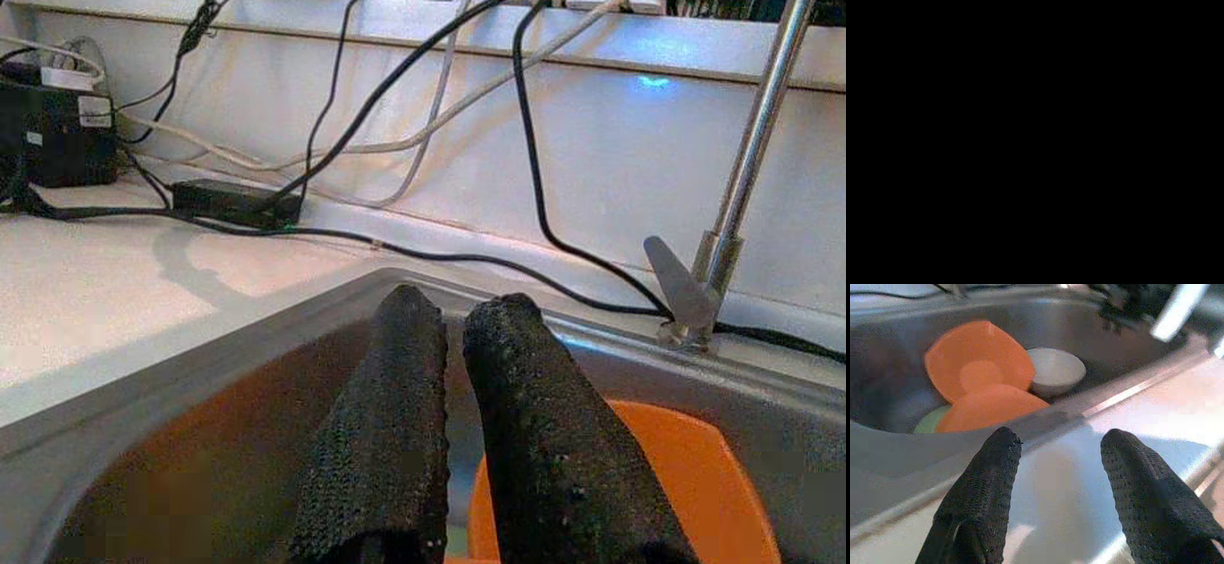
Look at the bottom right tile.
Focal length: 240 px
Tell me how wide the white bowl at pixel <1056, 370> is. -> 11.4 centimetres.
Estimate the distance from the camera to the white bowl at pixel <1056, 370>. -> 51.5 centimetres.
